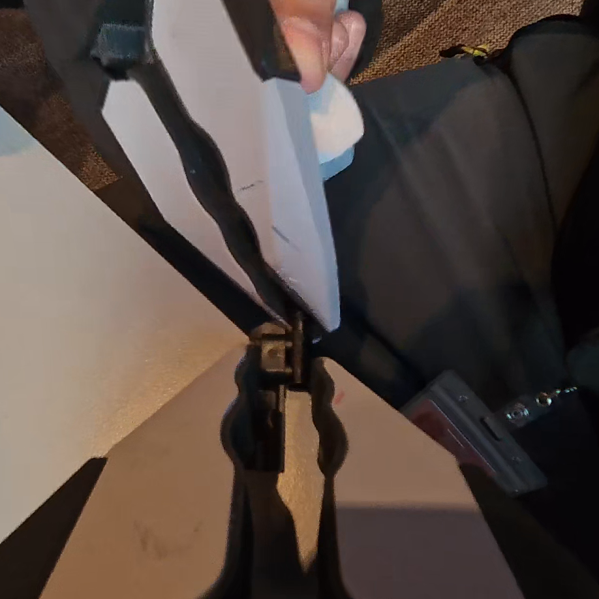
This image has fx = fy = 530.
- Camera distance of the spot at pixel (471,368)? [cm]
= 19.2
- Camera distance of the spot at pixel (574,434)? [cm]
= 18.2
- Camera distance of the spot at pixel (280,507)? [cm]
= 13.8
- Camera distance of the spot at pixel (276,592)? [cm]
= 12.7
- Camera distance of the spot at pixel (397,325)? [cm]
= 19.3
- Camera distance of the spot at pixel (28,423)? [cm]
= 14.7
